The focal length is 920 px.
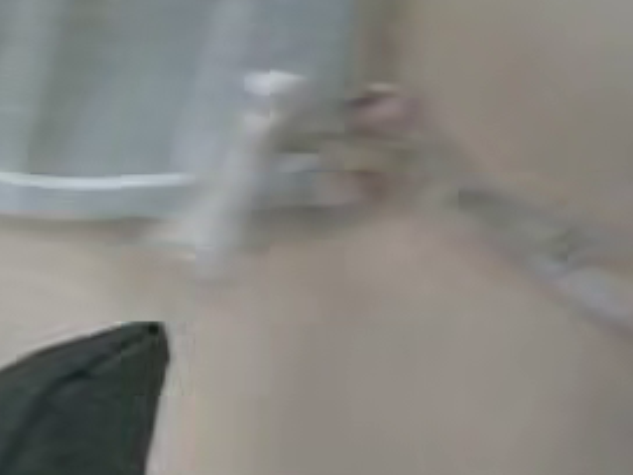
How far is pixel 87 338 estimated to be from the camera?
9.2 cm

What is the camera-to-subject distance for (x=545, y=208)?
12.7cm

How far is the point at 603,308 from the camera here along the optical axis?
119 millimetres

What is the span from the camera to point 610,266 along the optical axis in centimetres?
12.5

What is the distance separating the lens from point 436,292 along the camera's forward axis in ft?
0.41

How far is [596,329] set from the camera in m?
0.12

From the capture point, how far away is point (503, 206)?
0.13m

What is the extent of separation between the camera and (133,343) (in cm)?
9.4

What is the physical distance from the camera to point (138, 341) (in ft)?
0.31
